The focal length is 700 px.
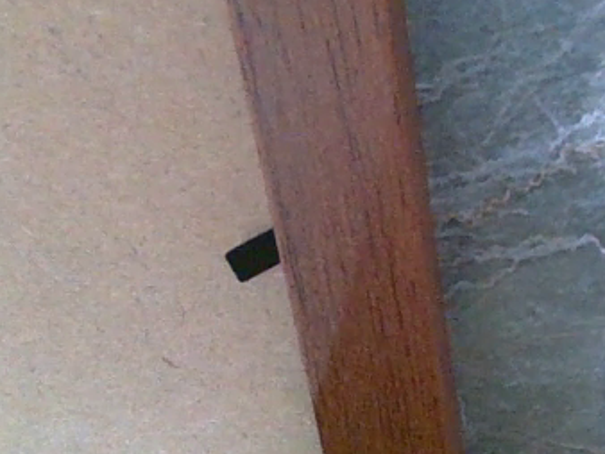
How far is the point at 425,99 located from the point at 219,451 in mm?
59

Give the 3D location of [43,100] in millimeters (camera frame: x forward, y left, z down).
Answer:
(92, 31, -15)

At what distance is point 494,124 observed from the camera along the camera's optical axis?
0.080 m

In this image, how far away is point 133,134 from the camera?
9.1 cm

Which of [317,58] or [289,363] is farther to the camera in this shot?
[289,363]

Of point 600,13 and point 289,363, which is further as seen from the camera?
point 289,363

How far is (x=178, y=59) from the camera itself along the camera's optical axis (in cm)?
8.7

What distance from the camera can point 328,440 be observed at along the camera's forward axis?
84 mm

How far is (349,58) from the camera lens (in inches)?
2.73

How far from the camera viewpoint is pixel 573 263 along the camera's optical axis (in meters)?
0.083

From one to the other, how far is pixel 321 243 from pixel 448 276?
0.020 meters

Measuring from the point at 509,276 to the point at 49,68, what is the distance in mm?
61

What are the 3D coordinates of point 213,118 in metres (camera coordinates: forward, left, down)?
(0.088, 0.010, -0.013)

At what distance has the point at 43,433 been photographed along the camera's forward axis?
0.110m

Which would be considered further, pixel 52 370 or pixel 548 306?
pixel 52 370

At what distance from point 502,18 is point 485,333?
0.039m

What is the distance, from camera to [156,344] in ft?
0.329

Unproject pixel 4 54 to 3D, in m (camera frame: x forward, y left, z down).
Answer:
(0.092, 0.035, -0.021)

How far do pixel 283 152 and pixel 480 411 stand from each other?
0.150 feet

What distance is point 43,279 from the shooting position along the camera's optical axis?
0.101m

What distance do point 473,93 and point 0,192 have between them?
62mm
